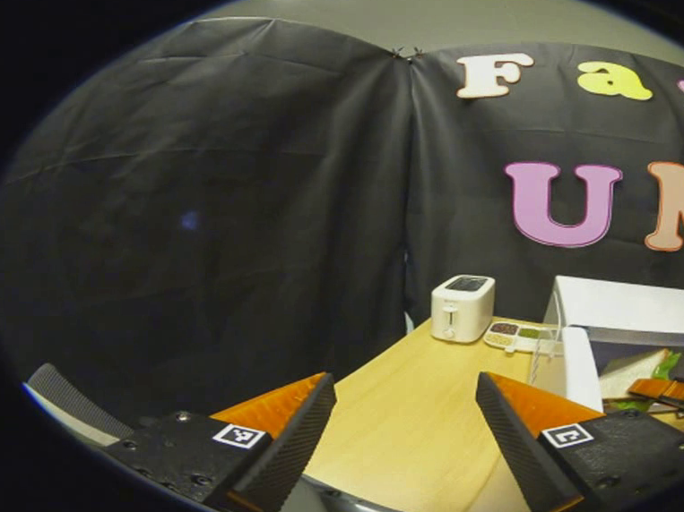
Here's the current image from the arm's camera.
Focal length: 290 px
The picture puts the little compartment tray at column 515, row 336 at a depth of 62.1 centimetres.
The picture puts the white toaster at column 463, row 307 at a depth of 60.7 centimetres.
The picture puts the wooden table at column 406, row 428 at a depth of 39.5 centimetres.
